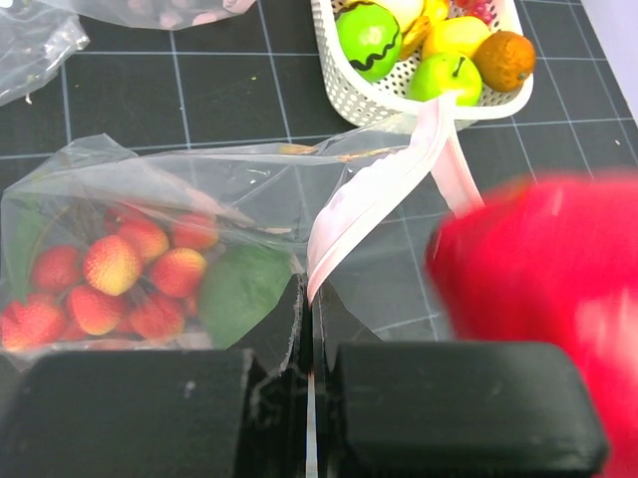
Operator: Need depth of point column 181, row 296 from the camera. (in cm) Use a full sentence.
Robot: Point column 181, row 296 is at a depth of 34.4 cm.
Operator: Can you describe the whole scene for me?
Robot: A black gripper is at the bottom of the view, in front of a clear plastic bag holding red and yellow strawberry-like items and something green. A white basket of colorful fruit sits near the top, on a dark surface with a grid of pale lines. A blurry bright red object fills much of the right side, and more clear plastic is visible at the top left.
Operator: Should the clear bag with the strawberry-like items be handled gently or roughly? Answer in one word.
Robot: Gently
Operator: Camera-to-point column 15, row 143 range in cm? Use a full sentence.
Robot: Point column 15, row 143 is at a depth of 34.0 cm.
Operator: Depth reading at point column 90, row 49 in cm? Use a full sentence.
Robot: Seen from the camera, point column 90, row 49 lies at a depth of 38.3 cm.
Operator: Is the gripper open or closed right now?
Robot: Closed, or nearly so
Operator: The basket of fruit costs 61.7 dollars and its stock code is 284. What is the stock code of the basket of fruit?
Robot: The stock code of the basket of fruit is 284.
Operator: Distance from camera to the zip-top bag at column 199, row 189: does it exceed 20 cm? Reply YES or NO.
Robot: YES.
